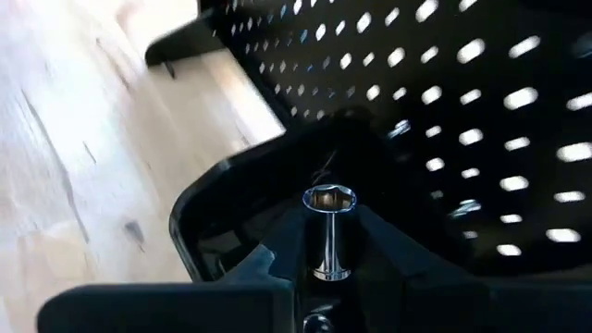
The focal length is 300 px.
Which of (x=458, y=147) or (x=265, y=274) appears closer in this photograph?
(x=265, y=274)

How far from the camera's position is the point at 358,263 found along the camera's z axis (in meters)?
0.09

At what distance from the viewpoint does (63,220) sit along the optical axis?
0.19m

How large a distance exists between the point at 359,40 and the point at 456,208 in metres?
0.10

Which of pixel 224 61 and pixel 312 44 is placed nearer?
pixel 312 44

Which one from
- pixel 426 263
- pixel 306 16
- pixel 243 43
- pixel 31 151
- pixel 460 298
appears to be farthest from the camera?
pixel 243 43

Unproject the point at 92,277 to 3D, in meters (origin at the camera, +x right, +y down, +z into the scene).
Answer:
(-0.128, 0.068, 0.181)

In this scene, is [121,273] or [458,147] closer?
[458,147]

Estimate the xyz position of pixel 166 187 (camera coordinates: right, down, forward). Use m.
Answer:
(-0.100, 0.015, 0.220)

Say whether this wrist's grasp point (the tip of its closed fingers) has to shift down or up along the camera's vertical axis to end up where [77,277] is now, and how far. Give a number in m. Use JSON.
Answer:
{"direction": "down", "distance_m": 0.048}

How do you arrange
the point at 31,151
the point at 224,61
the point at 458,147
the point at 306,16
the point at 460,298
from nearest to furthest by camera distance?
1. the point at 460,298
2. the point at 458,147
3. the point at 306,16
4. the point at 31,151
5. the point at 224,61

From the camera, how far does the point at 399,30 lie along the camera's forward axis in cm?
13.7

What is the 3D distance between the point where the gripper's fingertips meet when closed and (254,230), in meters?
0.05

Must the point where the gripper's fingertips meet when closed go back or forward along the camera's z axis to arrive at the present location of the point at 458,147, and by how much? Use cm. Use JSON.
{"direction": "forward", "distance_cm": 2.6}

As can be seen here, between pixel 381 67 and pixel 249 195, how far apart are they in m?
0.09

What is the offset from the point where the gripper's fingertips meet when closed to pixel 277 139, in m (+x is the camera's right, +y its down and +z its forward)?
(-0.021, -0.031, 0.027)

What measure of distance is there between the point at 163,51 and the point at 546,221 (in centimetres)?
29.1

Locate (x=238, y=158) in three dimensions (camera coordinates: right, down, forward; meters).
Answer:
(-0.027, -0.004, 0.125)

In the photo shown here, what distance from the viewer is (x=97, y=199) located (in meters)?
0.20

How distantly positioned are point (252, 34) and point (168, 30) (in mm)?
111

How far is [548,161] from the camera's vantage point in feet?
0.35

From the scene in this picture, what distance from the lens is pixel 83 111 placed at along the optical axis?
0.23 m

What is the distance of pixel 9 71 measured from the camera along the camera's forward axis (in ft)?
0.75

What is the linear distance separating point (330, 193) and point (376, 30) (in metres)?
0.09

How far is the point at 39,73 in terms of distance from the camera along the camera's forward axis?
0.772 feet

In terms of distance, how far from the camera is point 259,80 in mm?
265

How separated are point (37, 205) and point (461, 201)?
9.93 inches
